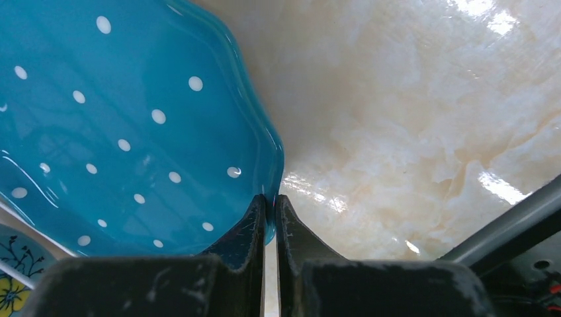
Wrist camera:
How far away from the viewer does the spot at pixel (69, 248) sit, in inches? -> 7.8 inches
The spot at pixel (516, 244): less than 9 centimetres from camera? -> nope
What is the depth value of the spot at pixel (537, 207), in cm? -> 15.1 centimetres
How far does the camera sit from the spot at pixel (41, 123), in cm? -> 17.1 centimetres
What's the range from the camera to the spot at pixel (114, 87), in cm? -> 15.0 centimetres
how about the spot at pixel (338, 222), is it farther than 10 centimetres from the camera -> yep
